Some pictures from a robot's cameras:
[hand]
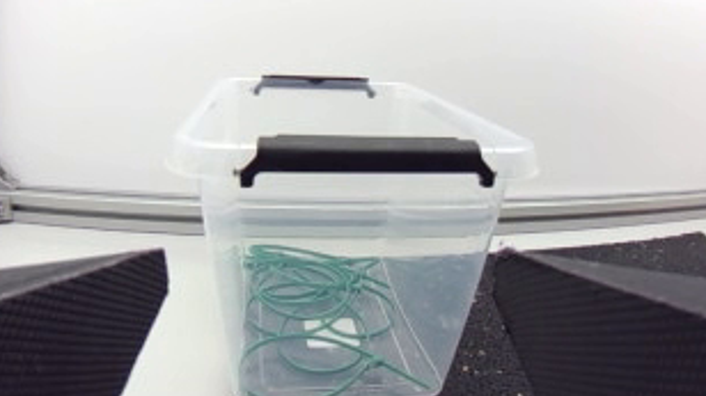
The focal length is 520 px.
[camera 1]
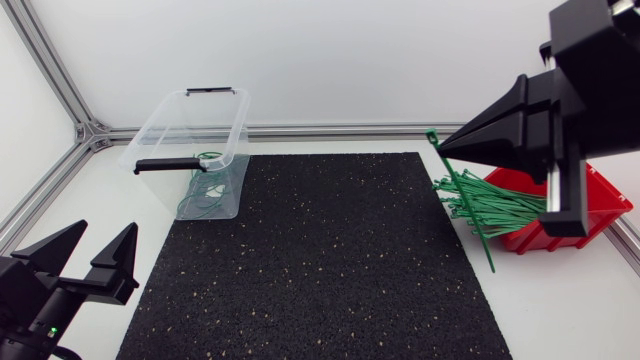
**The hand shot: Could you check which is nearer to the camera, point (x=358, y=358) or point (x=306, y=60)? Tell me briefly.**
Point (x=358, y=358) is in front.

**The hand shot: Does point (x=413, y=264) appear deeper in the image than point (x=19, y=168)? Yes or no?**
No.

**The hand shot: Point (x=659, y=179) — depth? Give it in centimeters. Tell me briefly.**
Estimated at 72.9 cm.

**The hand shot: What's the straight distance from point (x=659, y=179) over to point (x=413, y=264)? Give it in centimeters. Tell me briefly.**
Around 64.5 cm, point to point.

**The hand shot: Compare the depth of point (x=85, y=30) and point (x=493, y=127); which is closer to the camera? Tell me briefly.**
Point (x=493, y=127) is closest.

